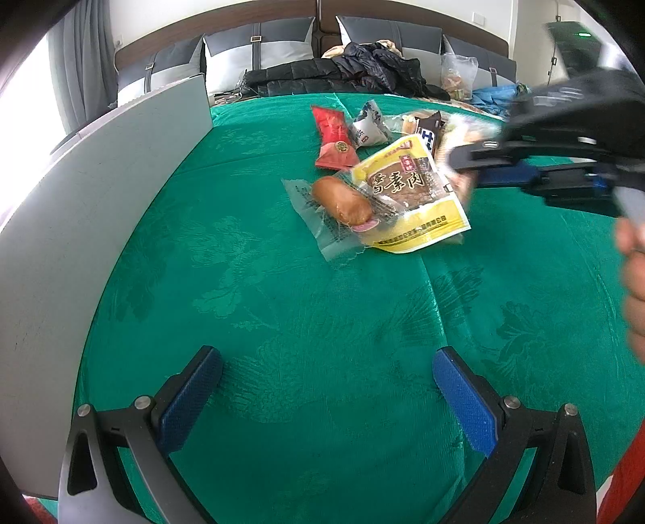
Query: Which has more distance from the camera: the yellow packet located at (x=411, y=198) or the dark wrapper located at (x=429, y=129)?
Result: The dark wrapper.
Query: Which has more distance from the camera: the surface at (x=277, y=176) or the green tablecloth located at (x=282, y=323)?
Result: The surface at (x=277, y=176).
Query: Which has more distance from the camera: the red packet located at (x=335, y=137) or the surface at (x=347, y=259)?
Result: The red packet located at (x=335, y=137).
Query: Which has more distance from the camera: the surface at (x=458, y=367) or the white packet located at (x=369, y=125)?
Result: The white packet located at (x=369, y=125).
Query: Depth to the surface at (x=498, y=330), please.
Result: 11.3 centimetres.
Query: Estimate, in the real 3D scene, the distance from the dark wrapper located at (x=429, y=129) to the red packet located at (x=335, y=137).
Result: 8.9 centimetres.
